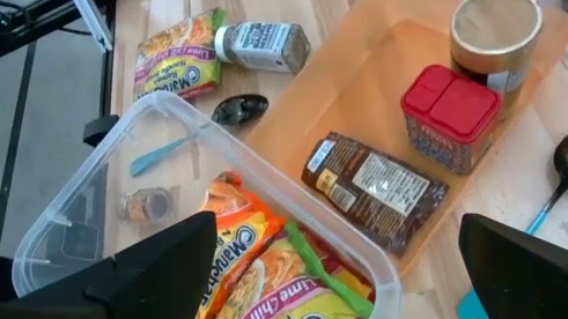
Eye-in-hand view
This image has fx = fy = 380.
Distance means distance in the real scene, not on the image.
Question: distance the spot at 248,75 and the spot at 455,311
No need to be exact.
Answer: 0.35 m

Question: Is it more than 0.1 m from the camera to the spot at 455,311?
Answer: Yes

Question: Please estimate how far the spot at 555,140 lies from the spot at 273,193. No need to be exact.
Answer: 0.26 m

Question: How far do you reckon the spot at 281,271 is from the spot at 321,8? No need to be exact.
Answer: 0.34 m

Question: the depth at the spot at 248,75? No need to be exact.
Answer: 0.48 m

